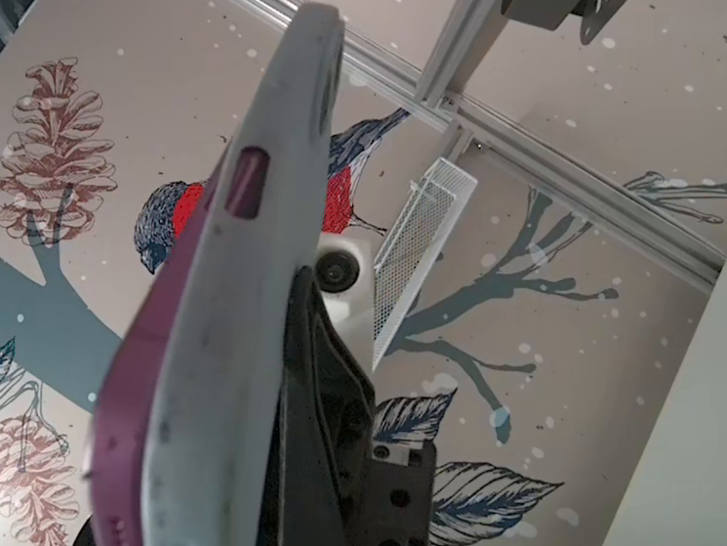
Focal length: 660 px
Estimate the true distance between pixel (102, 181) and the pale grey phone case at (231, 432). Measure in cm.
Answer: 83.0 cm
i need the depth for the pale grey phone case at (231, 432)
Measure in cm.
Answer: 8.1 cm
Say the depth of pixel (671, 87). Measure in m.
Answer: 0.690 m
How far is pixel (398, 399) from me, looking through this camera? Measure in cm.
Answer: 84.4 cm
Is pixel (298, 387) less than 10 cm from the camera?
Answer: no
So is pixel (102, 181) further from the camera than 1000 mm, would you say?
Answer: no
